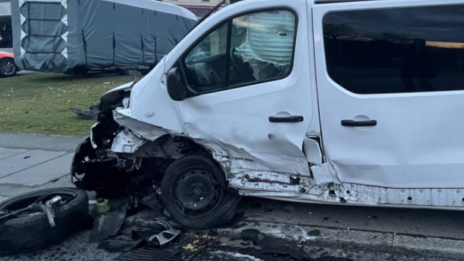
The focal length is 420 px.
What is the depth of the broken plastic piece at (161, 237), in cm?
392.8
